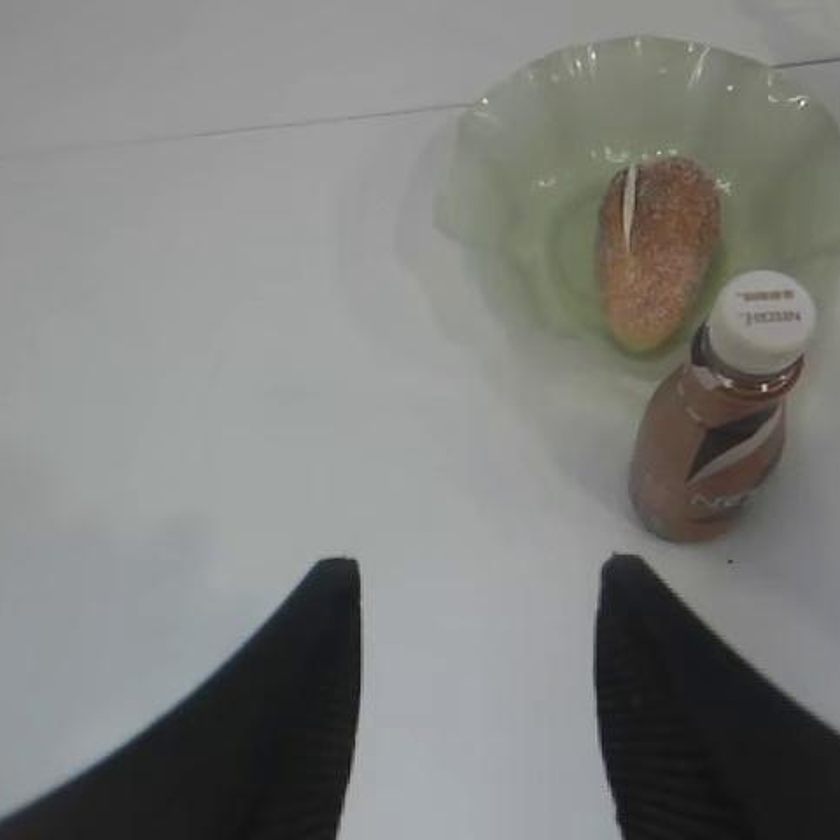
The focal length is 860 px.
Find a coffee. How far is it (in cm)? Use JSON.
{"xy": [723, 422], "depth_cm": 31.3}
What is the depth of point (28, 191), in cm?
54.9
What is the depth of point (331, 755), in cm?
9.9
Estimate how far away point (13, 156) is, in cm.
56.6
